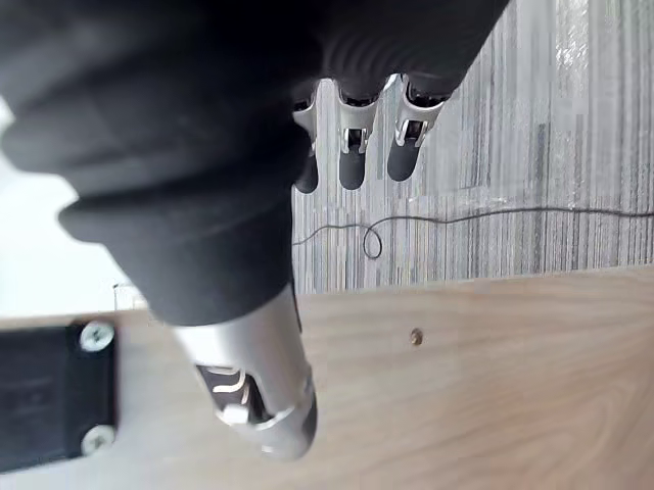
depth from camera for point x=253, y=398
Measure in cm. Roughly 6 cm from the viewpoint.
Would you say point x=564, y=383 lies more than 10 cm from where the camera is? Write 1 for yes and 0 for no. 1
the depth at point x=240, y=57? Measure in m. 0.04 m, roughly.
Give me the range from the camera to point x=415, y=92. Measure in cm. 11 cm, roughly.
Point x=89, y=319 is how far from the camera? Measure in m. Looks like 0.09 m.
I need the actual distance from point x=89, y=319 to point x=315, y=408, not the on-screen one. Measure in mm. Best guess: 71 mm.
